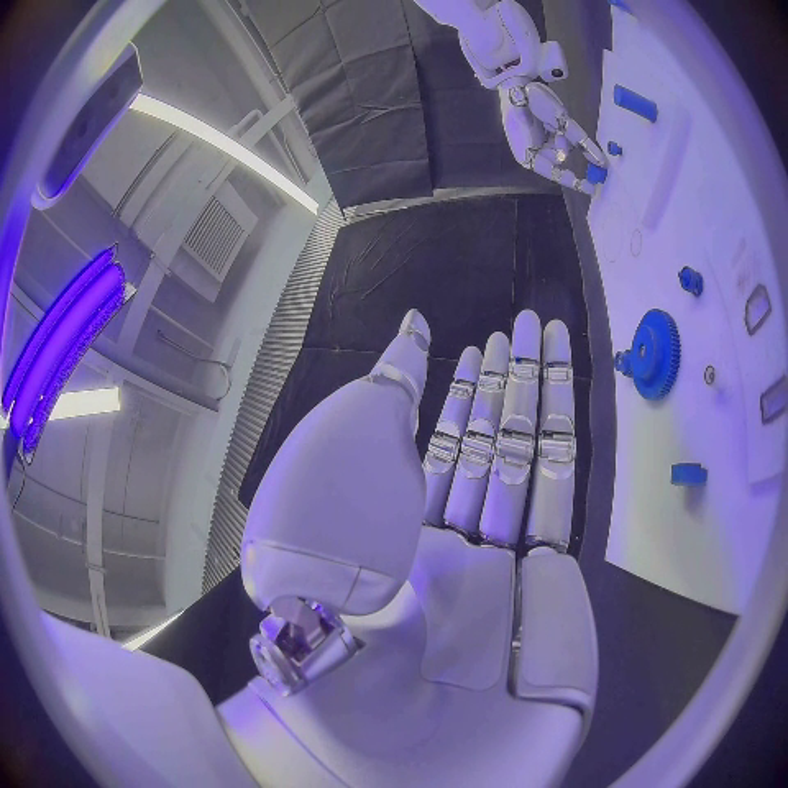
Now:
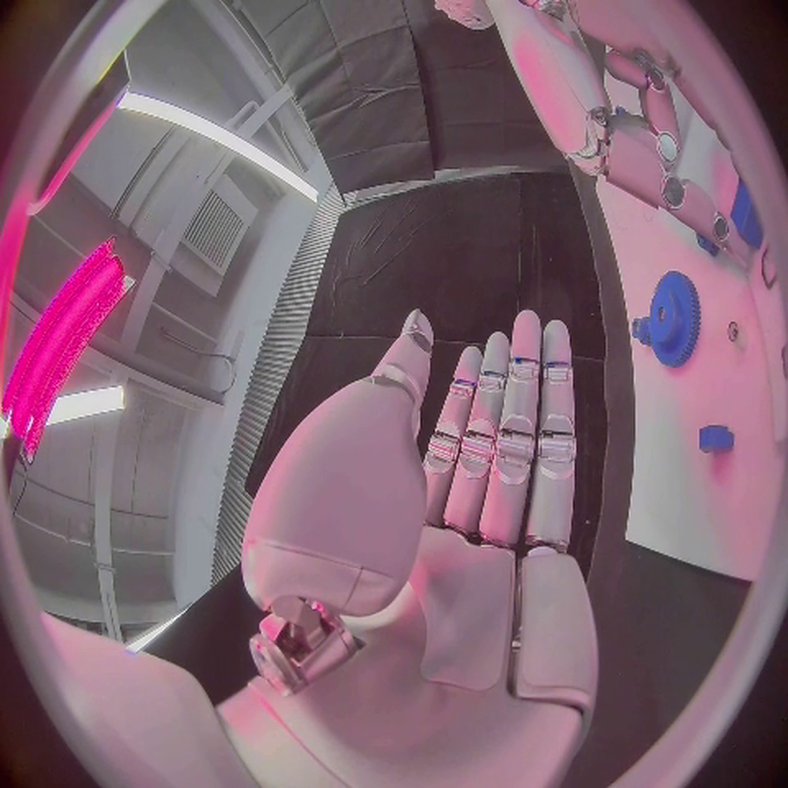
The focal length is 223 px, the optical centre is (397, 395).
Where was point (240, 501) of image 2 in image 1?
[233, 509]
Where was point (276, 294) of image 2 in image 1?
[274, 304]
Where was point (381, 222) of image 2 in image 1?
[379, 238]
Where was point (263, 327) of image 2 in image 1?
[260, 336]
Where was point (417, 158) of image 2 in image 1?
[416, 176]
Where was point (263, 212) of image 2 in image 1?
[263, 221]
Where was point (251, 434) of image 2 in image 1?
[245, 442]
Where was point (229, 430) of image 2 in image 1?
[223, 438]
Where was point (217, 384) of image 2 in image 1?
[212, 391]
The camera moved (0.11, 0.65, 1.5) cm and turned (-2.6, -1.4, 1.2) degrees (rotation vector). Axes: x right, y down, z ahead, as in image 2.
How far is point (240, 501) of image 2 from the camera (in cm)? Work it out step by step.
Match in image 1: (233, 509)
Lens distortion: too large to triangulate
Depth by eye ≈ 111.5 cm
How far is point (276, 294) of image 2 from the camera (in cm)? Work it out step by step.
Match in image 1: (274, 304)
Lens distortion: too large to triangulate
Depth by eye ≈ 142.0 cm
